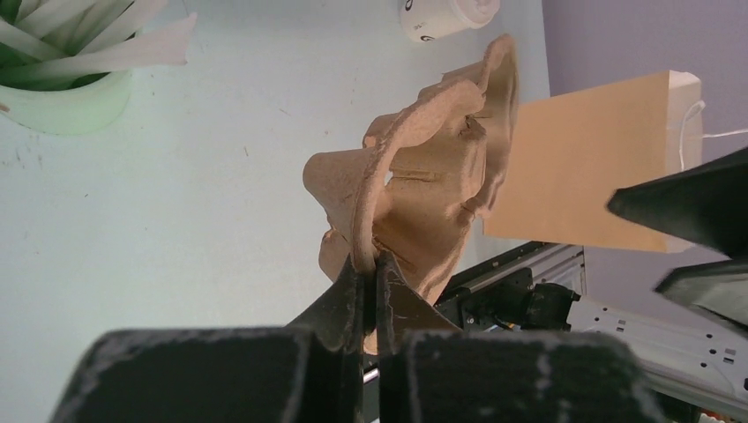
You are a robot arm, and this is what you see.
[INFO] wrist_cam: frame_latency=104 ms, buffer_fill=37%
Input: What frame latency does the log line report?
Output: The log line reports a frame latency of 104 ms.
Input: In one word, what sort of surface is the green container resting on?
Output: Table
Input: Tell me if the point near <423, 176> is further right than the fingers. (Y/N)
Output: Y
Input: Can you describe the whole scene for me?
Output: A dark gripper is holding or touching a brown, wavy-edged piece that looks like molded cardboard, above a pale, slightly marked surface. A light green container filled with whitish strips sits at the upper left, and a small white cylindrical object is near the top. On the right are a flat tan panel, some metal and black hardware, and a purplish surface.
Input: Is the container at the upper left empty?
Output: No, it is filled with whitish strips.
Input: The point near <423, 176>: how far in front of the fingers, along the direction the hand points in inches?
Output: 2.3 inches more.
